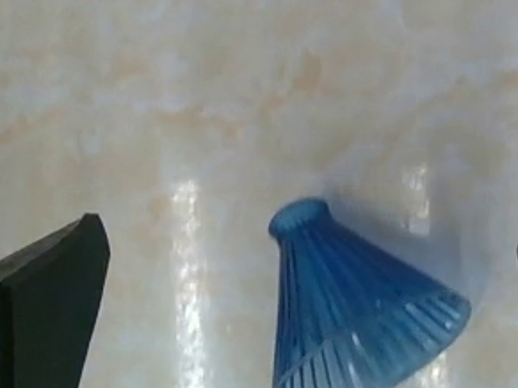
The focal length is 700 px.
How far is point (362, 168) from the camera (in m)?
0.35
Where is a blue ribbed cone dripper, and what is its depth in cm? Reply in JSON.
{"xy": [360, 321], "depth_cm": 29.1}
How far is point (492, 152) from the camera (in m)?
0.33
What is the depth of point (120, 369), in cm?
38.6
